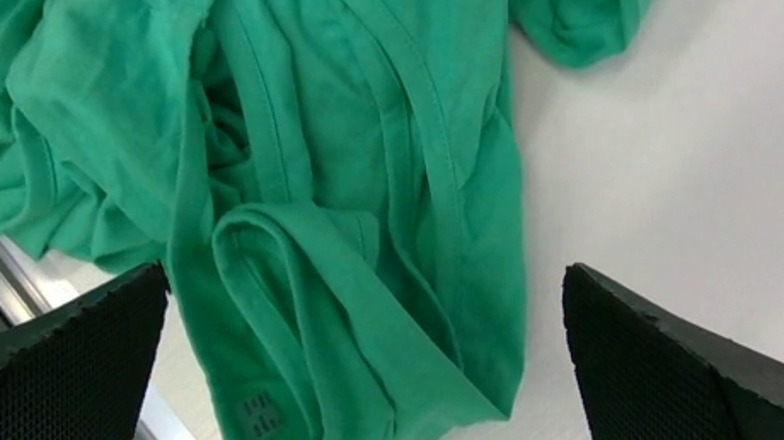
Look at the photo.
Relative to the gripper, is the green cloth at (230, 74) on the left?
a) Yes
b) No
a) Yes
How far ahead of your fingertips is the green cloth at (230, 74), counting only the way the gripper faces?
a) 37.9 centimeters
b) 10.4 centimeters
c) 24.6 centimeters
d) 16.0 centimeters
b) 10.4 centimeters
